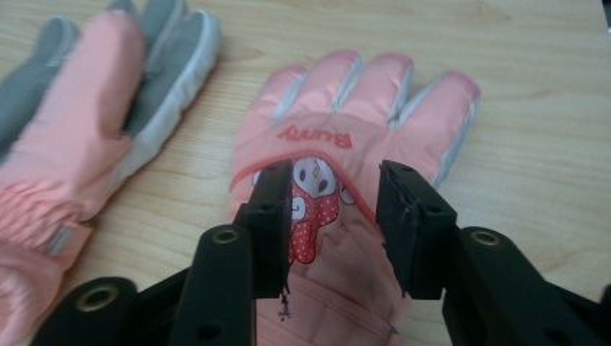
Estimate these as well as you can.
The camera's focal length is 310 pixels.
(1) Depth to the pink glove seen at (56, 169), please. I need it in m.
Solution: 0.133
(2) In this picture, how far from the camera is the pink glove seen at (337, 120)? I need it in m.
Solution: 0.142
